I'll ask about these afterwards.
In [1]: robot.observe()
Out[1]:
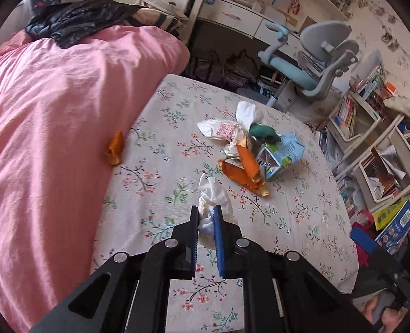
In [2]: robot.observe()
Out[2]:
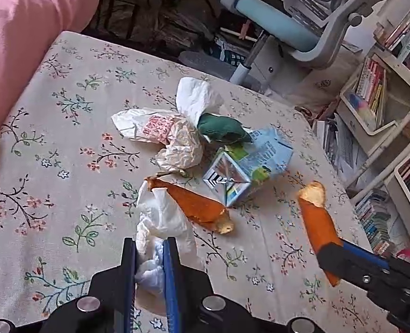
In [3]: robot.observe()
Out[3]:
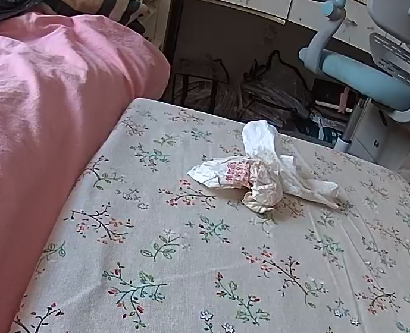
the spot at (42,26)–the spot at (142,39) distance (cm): 22.6
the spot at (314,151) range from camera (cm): 59.2
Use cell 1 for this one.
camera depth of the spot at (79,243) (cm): 11.6
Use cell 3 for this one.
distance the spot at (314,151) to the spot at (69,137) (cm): 39.0
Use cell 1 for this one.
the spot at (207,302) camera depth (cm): 13.2
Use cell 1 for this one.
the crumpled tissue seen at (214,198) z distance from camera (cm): 12.5
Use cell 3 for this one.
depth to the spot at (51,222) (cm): 28.4
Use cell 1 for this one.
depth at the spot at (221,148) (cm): 28.1
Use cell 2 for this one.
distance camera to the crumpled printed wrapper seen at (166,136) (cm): 29.2
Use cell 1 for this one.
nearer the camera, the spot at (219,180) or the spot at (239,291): spot at (239,291)
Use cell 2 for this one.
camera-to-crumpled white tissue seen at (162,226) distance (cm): 12.4
